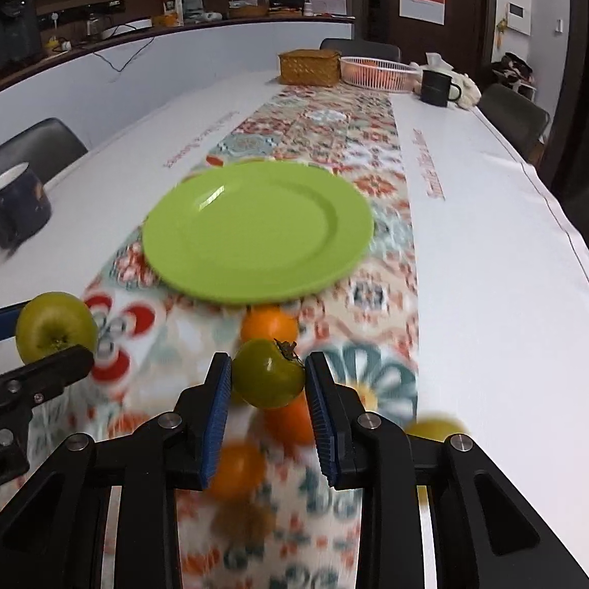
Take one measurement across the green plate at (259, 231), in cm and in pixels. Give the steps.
Physical size ≈ 21.5 cm
Edge pixels: (143, 240), (373, 223)
Size in the image = √((373 - 143)² + (240 - 223)²) = 231 px
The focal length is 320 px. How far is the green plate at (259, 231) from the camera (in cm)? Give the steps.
Depth = focal length · physical size / size in the image = 320 · 21.5 / 231 = 29.8 cm
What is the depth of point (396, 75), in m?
0.71
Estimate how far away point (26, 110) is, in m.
0.71
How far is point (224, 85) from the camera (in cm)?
85.2
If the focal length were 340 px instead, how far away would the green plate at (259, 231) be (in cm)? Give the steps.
Depth = focal length · physical size / size in the image = 340 · 21.5 / 231 = 31.6 cm
